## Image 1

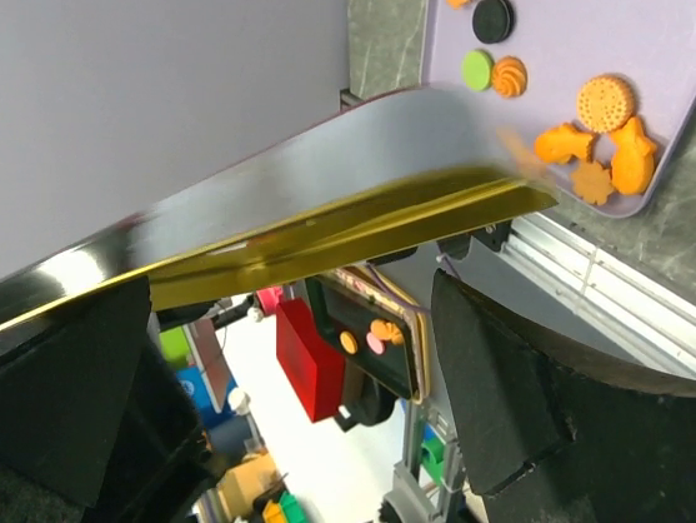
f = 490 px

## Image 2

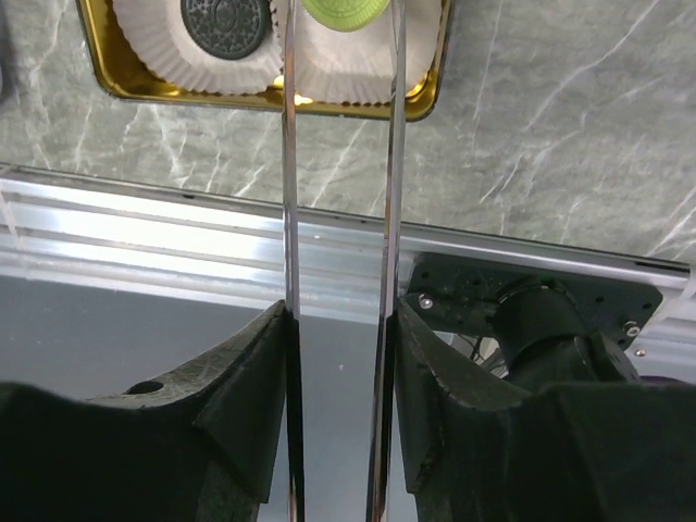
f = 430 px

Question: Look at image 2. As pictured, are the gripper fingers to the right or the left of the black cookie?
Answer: Right.

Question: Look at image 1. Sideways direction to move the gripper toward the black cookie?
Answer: Right.

